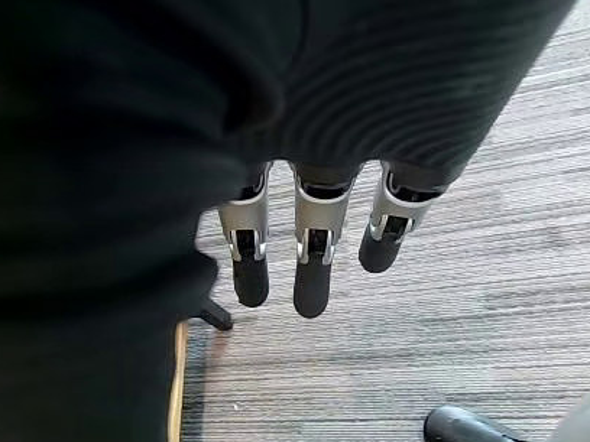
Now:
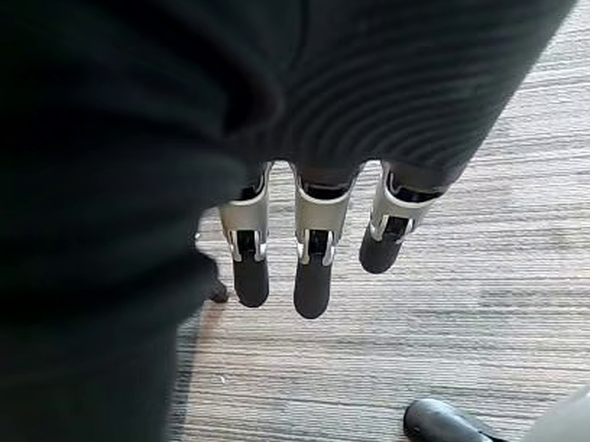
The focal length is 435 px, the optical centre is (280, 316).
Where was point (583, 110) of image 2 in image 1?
[561, 112]
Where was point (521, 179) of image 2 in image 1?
[509, 183]
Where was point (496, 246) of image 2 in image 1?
[494, 249]
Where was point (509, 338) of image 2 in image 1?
[519, 339]
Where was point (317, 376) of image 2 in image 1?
[331, 394]
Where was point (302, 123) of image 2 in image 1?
on the gripper
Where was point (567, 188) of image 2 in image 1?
[556, 187]
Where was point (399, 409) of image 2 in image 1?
[418, 420]
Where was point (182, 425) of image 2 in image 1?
out of view
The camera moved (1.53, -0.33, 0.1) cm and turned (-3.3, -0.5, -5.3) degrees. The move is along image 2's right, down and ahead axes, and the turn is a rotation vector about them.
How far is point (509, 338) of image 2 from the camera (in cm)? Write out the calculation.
Same point in image 1: (519, 339)
Lens distortion: small
With the camera's turn undone = (519, 339) rotated by (3.3, 0.5, 5.3) degrees = (521, 336)
Shift in x = 521 - 509 = 12 px
Pixels from centre = 521 - 280 = 241 px
Depth = (focal length * move right - pixels from centre * move ahead) / shift = (435 * 1.53 - 241 * 0.1) / 12 = (665.55 - 24.1) / 12 = 641.45 / 12 = 53.5 cm
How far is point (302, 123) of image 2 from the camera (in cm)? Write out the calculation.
Same point in image 1: it moves with the camera, so can't triangulate
Estimated depth ~ 6.5 cm
